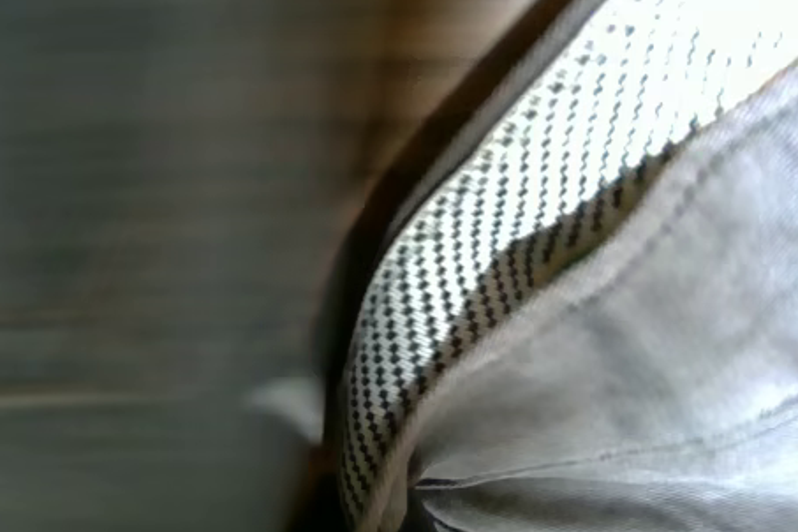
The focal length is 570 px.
In camera coordinates, the grey fabric located at (665, 446) has a depth of 0.083 metres.
The lateral correction needed for the grey fabric located at (665, 446) is to the right.
Judging by the wrist camera, the tool tip reaches alignment with the grey fabric located at (665, 446) by moving up.
